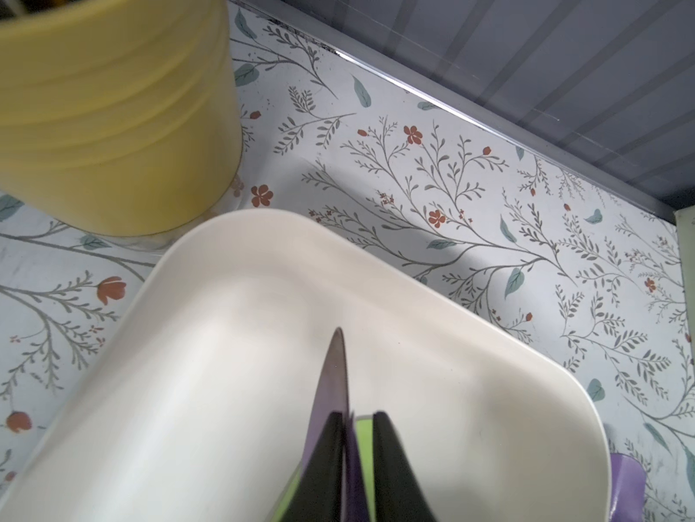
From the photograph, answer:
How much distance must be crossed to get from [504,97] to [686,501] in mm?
403

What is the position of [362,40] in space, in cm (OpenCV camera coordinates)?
(1.6, -21.1, 29.7)

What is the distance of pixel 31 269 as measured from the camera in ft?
0.581

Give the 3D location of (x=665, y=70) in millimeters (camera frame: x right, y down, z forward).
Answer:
(273, -152, 240)

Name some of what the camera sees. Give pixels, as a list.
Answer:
- purple blade [336, 361]

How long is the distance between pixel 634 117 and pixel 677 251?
162 mm

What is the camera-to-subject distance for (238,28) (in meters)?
0.243

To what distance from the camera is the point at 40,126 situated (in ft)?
0.240

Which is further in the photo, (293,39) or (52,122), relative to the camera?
(293,39)

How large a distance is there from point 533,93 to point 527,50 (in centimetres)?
4.7

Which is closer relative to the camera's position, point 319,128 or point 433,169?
point 319,128

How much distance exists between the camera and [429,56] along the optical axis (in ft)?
0.958

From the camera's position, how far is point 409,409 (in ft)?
0.703

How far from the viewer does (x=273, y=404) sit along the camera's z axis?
7.52 inches

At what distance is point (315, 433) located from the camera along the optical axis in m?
0.122

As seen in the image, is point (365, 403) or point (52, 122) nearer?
point (52, 122)

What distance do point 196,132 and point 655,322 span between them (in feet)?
1.432

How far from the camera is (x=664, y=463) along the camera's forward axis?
265mm
